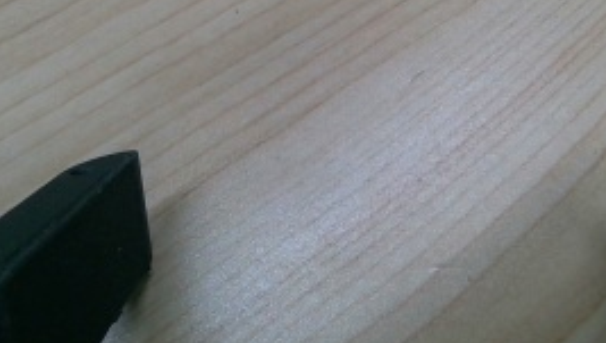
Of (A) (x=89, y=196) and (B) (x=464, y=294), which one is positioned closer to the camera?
(A) (x=89, y=196)

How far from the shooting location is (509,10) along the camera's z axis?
13.3 centimetres

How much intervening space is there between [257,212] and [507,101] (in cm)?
6.8

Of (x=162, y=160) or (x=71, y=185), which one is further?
(x=162, y=160)

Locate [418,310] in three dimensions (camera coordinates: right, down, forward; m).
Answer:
(0.024, 0.029, 0.104)

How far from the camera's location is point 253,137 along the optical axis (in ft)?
0.397

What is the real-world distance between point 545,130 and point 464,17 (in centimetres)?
3.9

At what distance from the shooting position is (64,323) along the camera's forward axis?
0.069 m

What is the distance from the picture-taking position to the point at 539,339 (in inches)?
3.93

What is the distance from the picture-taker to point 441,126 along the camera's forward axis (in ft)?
0.393

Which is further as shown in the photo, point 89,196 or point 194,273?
point 194,273

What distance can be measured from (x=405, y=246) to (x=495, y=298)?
22 mm

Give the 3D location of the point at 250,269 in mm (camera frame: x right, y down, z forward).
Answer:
(-11, 21, 109)

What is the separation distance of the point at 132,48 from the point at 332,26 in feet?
0.177

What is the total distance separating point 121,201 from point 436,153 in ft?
0.234

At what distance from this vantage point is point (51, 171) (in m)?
0.120

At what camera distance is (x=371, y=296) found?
0.105m

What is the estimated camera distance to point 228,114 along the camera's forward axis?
0.406 feet

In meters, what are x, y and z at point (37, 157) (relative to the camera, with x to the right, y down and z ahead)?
(-0.063, -0.003, 0.121)

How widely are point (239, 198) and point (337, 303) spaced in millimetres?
32

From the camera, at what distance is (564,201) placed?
0.111m
